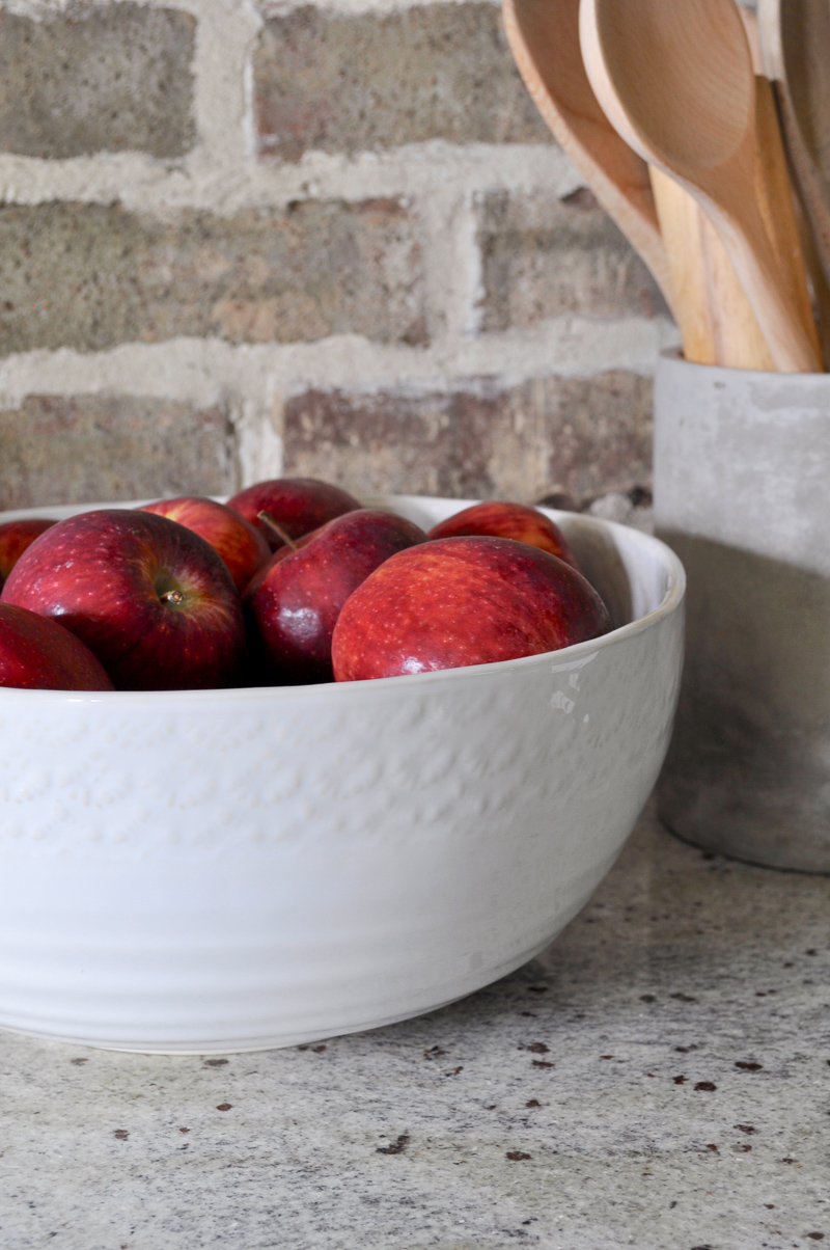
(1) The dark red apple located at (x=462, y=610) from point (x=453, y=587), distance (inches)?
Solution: 0.4 in
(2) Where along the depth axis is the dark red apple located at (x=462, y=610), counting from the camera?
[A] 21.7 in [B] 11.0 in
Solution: A
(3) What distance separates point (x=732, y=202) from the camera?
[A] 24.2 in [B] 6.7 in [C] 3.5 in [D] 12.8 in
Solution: A
